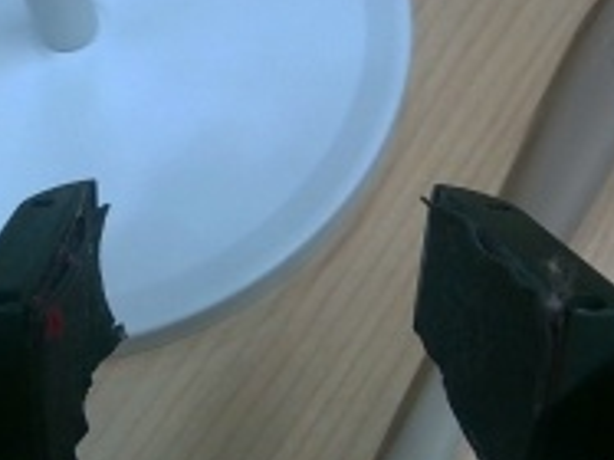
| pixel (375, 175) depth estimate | 209 mm. |
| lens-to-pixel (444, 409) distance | 183 mm. |
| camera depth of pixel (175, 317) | 180 mm. |
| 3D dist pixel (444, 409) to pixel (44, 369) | 129 mm. |
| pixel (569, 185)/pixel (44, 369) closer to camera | Pixel (44, 369). |
